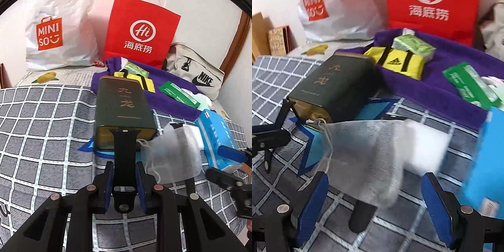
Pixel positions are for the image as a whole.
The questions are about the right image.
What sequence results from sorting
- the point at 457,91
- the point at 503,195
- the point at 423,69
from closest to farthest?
the point at 503,195, the point at 457,91, the point at 423,69

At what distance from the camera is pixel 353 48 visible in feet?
1.011

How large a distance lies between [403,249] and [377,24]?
0.490 metres

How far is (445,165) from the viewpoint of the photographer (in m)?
0.192

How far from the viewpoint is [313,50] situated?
42.3 centimetres

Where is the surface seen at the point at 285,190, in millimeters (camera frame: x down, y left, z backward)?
(78, 114, -179)

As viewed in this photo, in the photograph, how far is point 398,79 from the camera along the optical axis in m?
0.248

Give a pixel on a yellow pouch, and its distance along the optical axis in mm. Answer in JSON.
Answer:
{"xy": [399, 63], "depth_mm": 294}

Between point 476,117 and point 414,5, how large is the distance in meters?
0.311

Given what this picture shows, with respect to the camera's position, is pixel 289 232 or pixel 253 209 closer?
pixel 289 232

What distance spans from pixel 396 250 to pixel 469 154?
14.4 centimetres

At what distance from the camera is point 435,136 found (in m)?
0.178

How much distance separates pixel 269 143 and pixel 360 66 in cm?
15.3

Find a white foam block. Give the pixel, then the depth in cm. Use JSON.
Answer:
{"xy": [424, 147], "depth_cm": 17.4}

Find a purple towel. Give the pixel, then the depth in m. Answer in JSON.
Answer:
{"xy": [441, 80], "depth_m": 0.289}

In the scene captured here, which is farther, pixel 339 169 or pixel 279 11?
pixel 279 11

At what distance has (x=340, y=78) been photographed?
0.697ft

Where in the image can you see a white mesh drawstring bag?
[368,155]

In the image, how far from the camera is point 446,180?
180mm

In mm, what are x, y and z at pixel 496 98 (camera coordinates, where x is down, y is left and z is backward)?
(-42, -178, -211)

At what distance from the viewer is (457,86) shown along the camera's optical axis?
0.265 meters
